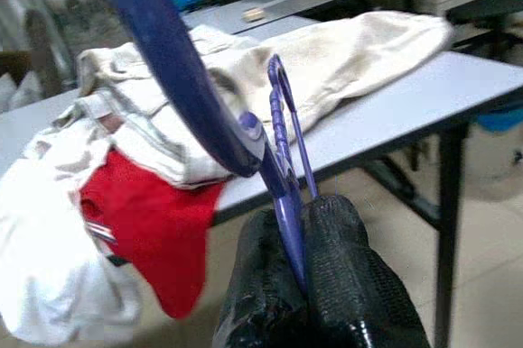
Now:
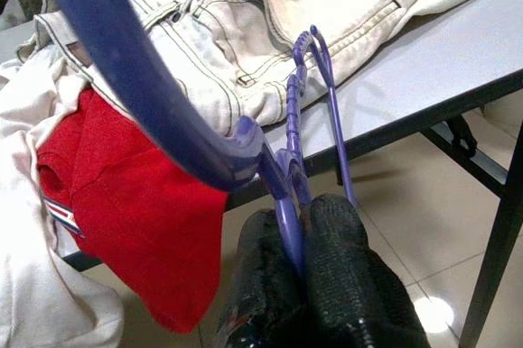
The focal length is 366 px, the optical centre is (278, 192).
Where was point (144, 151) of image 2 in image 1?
[155, 188]
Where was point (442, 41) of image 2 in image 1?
[360, 114]
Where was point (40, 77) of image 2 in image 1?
[77, 141]
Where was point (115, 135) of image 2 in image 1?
[136, 179]
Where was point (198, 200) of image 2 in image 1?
[192, 218]
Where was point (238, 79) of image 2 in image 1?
hidden
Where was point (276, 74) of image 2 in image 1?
hidden
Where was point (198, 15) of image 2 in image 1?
hidden
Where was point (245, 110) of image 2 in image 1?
hidden
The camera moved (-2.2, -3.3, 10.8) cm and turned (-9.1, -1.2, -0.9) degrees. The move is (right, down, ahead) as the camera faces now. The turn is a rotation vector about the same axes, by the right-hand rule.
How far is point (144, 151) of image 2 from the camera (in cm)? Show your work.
In image 1: (155, 188)
Lens distortion: small
With the camera's turn undone = (155, 188) rotated by (9.1, 1.2, 0.9) degrees = (162, 128)
Disparity in y = 128 − 151 = -23 px
Pixels from centre = 128 − 192 = -64 px
Depth = (focal length × move down − pixels from centre × move ahead) ÷ disparity = (366 × (-3.3) − (-64) × 10.8) ÷ (-23) = (-1207.8 − (-691.2)) ÷ (-23) = -516.6 ÷ (-23) = 22.5 cm
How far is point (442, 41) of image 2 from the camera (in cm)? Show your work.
In image 1: (360, 114)
Lens distortion: small
With the camera's turn undone = (360, 114) rotated by (9.1, 1.2, 0.9) degrees = (374, 51)
Disparity in x = 374 − 442 = -68 px
Pixels from centre = 374 − 278 = 96 px
Depth = (focal length × move right − pixels from centre × move ahead) ÷ disparity = (366 × (-2.2) − 96 × 10.8) ÷ (-68) = (-805.2 − 1036.8) ÷ (-68) = -1842 ÷ (-68) = 27.1 cm
